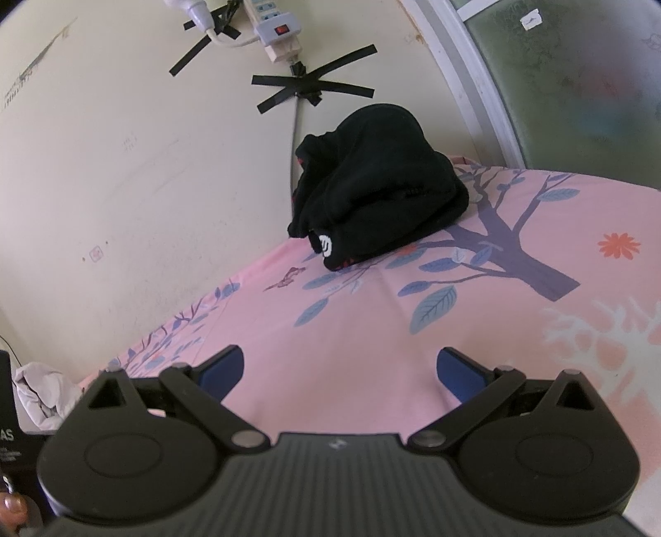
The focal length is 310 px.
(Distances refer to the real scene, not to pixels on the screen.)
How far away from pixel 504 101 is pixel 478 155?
132 millimetres

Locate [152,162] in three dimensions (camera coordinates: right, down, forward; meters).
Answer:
(-0.328, -0.208, 0.435)

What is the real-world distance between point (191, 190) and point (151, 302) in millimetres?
242

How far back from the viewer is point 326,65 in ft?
1.383

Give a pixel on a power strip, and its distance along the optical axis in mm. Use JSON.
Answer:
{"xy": [272, 29], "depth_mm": 322}

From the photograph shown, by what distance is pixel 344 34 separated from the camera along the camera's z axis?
0.398 metres

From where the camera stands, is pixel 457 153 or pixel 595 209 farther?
pixel 457 153

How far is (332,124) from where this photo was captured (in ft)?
1.542

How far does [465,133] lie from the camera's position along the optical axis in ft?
1.622

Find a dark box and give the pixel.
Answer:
[8,396]

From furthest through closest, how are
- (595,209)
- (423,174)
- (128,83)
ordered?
(128,83), (423,174), (595,209)

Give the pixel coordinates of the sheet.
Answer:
(413, 330)

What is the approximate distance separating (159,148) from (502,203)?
1.713 feet

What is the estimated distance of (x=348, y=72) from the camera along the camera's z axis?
432mm

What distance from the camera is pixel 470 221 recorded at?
10.56 inches

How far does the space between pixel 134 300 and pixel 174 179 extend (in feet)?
0.850

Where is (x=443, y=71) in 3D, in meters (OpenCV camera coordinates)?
(0.181, -0.371, 0.426)

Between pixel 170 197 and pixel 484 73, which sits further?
pixel 170 197

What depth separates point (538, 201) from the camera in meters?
0.230

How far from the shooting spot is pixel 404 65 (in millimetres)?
430
